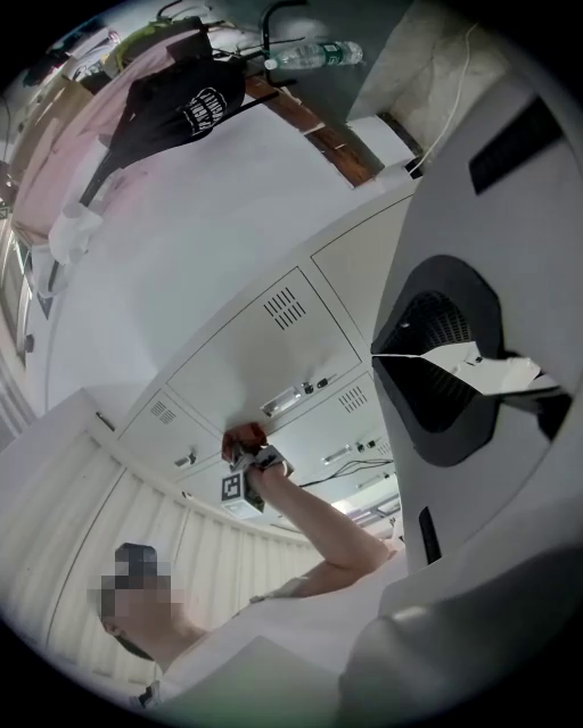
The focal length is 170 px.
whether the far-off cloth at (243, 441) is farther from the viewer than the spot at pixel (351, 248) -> yep
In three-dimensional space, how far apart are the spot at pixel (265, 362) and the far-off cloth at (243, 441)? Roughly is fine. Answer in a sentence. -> The vector from the spot at pixel (265, 362) to the far-off cloth at (243, 441) has a length of 0.23 meters.
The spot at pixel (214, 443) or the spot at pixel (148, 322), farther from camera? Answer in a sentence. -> Of the spot at pixel (214, 443) and the spot at pixel (148, 322), the one with the larger depth is the spot at pixel (148, 322).
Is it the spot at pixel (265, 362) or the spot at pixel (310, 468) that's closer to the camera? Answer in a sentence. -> When the spot at pixel (265, 362) and the spot at pixel (310, 468) are compared by distance to the camera, the closer is the spot at pixel (265, 362).
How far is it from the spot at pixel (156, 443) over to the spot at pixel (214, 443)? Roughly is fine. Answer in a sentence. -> Taking depth into account, the spot at pixel (156, 443) and the spot at pixel (214, 443) are 0.23 meters apart.
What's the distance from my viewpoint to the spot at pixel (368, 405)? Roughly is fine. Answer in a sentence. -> From the viewpoint of this photo, the spot at pixel (368, 405) is 0.45 meters away.
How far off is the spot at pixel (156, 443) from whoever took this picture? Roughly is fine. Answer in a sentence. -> Measured from the camera, the spot at pixel (156, 443) is 0.47 meters away.
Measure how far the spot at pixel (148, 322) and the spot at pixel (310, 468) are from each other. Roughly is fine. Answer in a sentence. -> Measured in 3D, the distance from the spot at pixel (148, 322) to the spot at pixel (310, 468) is 0.94 meters.
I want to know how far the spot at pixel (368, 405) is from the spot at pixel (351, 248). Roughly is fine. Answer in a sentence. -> The straight-line distance between the spot at pixel (368, 405) and the spot at pixel (351, 248) is 0.40 meters.
